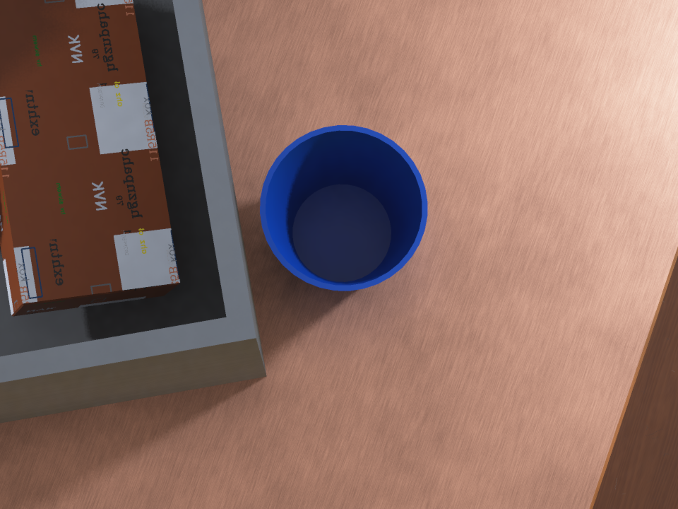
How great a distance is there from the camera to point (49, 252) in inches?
46.85

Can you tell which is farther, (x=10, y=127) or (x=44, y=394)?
(x=10, y=127)

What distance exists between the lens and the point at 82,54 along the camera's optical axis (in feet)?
3.989

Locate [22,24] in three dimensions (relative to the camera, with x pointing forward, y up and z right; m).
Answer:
(1.209, 0.128, -0.176)

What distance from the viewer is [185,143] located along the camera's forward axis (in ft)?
4.132

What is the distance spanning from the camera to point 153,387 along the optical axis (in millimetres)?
1184

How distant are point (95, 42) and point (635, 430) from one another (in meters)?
0.997

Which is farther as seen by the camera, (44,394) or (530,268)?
(530,268)

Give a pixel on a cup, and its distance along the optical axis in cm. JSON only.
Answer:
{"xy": [343, 208], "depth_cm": 125.4}

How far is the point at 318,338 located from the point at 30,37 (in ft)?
0.775

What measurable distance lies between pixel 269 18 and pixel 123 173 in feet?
0.452

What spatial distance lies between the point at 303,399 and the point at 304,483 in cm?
4.7

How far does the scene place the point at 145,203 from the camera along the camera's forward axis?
1.211 meters

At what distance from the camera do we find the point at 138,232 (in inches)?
47.50

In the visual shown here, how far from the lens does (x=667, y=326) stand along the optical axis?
209.0 centimetres

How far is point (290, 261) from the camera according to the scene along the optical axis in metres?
1.176

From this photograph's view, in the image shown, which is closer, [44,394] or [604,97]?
[44,394]

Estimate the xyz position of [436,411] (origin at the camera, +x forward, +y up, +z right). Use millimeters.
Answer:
(1242, -90, 56)
